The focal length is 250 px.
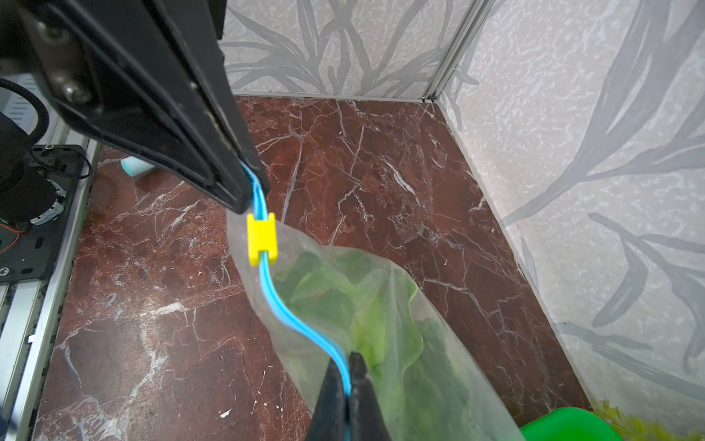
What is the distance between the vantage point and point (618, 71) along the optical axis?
1.155 feet

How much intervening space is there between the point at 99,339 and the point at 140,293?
0.058m

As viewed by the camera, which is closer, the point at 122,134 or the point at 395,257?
the point at 122,134

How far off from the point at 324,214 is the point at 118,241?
0.297m

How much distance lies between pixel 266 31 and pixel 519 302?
689mm

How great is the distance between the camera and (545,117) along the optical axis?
448 mm

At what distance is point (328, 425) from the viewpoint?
0.062m

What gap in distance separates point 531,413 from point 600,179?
0.347 metres

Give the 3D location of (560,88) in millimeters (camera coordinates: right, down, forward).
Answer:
(367, -213, 420)

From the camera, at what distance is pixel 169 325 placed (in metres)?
0.314

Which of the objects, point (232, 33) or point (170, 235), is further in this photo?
point (232, 33)

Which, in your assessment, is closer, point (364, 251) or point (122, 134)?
point (122, 134)

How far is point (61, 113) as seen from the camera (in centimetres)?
9.1

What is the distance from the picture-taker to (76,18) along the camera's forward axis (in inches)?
2.35

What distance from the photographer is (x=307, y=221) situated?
0.421 m

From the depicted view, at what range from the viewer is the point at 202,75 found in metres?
0.076

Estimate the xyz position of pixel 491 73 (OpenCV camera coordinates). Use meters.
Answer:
(0.320, -0.303, 0.539)

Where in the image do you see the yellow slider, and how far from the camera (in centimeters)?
[261,239], 9.1 centimeters
